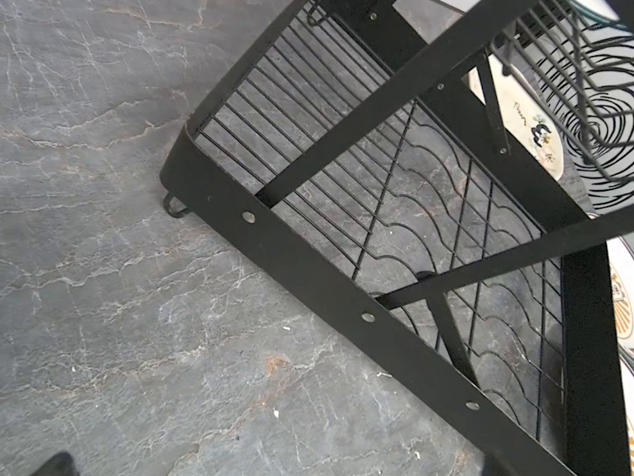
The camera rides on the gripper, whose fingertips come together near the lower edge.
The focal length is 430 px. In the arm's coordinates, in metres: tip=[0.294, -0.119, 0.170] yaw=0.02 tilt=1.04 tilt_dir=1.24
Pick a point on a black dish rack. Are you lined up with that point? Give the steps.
Black dish rack: at (412, 239)
Spot straight below the gripper: (113, 471)
Error right in the picture ≈ 0.236 m
Error up in the picture ≈ 0.173 m
Picture right, in the arm's axes = (cos(yaw), sin(yaw)) = (cos(0.02), sin(0.02)) = (1.000, 0.020)
Picture up, in the arm's axes = (-sin(yaw), cos(yaw)) = (-0.020, 1.000)
Move = error right · picture right + error up · picture up = 0.236 · (1.000, 0.020) + 0.173 · (-0.020, 1.000) = (0.233, 0.178) m
Goal = tip + move = (0.294, -0.119) + (0.233, 0.178) = (0.527, 0.059) m
Distance to move = √(0.233² + 0.178²) = 0.293 m
Lined up (within 0.02 m)? 0.293 ≥ 0.02, so no
